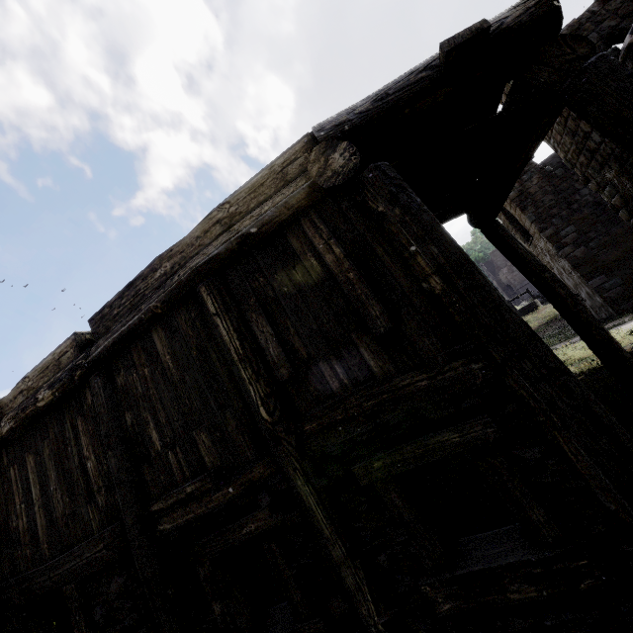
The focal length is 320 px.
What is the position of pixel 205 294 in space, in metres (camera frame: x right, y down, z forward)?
(-1.40, -0.28, 3.97)

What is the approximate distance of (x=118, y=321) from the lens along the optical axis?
468 cm

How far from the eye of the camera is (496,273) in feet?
175

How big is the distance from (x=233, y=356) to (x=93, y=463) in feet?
9.63

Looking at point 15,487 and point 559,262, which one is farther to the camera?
point 559,262

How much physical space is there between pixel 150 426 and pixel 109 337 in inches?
57.8

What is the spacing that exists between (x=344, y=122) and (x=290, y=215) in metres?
1.14

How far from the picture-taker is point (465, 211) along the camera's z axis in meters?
7.29

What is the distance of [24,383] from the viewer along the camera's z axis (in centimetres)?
538

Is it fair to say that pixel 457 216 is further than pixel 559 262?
No

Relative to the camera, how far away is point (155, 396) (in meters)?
4.27

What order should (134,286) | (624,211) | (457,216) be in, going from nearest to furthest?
(134,286) → (457,216) → (624,211)

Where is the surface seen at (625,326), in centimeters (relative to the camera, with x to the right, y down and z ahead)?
(1147, 39, 1174)

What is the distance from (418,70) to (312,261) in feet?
7.22

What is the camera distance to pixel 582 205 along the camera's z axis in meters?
16.4

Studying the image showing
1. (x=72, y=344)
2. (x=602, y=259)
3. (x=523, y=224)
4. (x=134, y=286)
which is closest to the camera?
(x=134, y=286)

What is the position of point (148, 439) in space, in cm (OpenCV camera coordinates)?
(-224, 165, 424)

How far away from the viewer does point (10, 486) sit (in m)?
5.33

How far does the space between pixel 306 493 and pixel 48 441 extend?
4.56m

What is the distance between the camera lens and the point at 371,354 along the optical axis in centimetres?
326

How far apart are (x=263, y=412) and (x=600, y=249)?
1996 cm

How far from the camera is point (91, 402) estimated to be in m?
4.78

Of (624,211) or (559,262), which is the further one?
(559,262)
